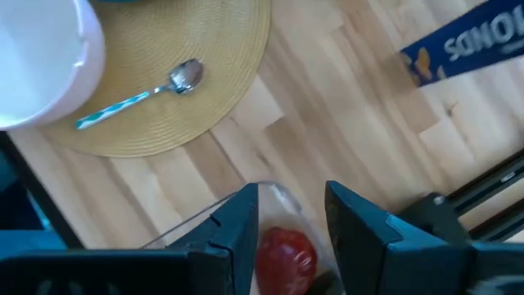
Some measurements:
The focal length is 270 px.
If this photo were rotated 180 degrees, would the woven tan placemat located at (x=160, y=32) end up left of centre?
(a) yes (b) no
b
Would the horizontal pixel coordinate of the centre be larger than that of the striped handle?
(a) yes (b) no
a
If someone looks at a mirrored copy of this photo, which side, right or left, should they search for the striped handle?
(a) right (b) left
a
